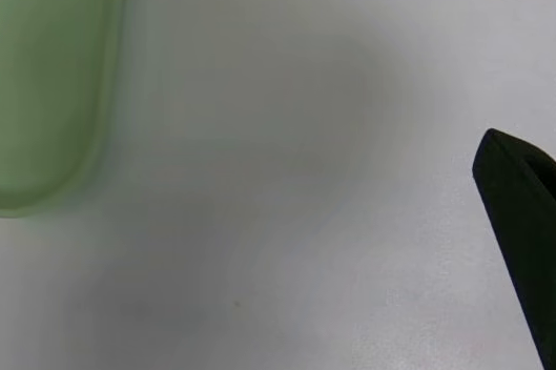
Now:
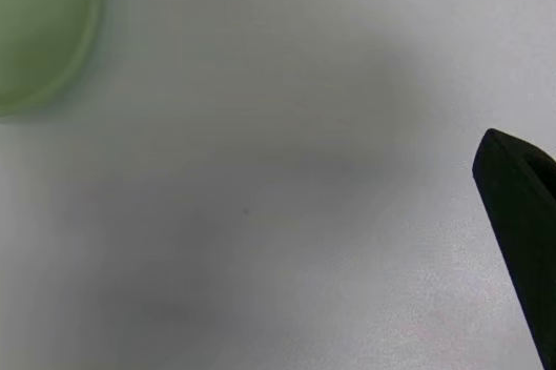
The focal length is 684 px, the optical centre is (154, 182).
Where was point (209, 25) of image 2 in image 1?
[205, 137]
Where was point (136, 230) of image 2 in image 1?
[138, 319]
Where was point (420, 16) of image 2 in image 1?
[395, 134]
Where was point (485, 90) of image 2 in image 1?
[452, 202]
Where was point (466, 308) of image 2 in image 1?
out of view
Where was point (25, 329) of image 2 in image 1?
out of view
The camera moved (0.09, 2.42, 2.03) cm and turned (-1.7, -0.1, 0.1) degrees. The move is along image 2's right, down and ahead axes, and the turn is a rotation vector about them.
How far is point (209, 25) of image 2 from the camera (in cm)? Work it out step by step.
Match in image 1: (205, 137)
Lens distortion: small
With the camera's turn undone = (205, 137) rotated by (1.7, 0.1, -0.1) degrees = (206, 116)
Parallax in y = 116 - 25 = 91 px
Pixels from centre = 116 - 182 = -66 px
Depth = (focal length * move down - pixels from centre * move ahead) / parallax = (684 * 2.42 - (-66) * 2.03) / 91 = (1655.28 - (-133.98)) / 91 = 1789.26 / 91 = 19.7 cm
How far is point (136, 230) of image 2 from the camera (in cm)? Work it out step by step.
Match in image 1: (138, 319)
Lens distortion: small
With the camera's turn undone = (138, 319) rotated by (1.7, 0.1, -0.1) degrees = (139, 298)
Parallax in y = 298 - 230 = 68 px
Pixels from centre = 298 - 182 = 116 px
Depth = (focal length * move down - pixels from centre * move ahead) / parallax = (684 * 2.42 - 116 * 2.03) / 68 = (1655.28 - 235.48) / 68 = 1419.8 / 68 = 20.9 cm
